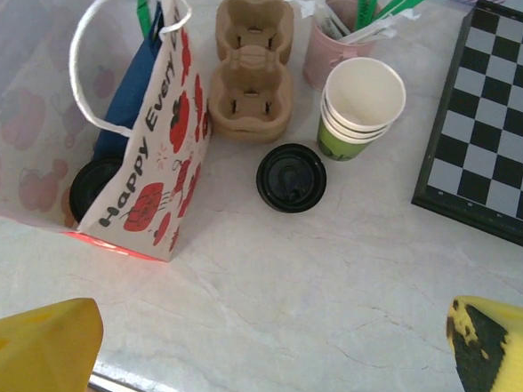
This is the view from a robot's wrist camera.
How distant is the cardboard cup carrier at (252, 67) from the gripper fingertips? Reply in plain English.
415 mm away.
What is the Euclidean distance from the gripper fingertips to the loose black lid at (290, 177)? Reply in plain English.
Estimated at 382 mm.
how much further forward from fingertips to the round black lid at (92, 186)
Reply in plain English.
The round black lid at (92, 186): 254 mm.
distance left right from fingers to the round black lid at (92, 186)? Reply in plain English.
185 mm left, more or less.
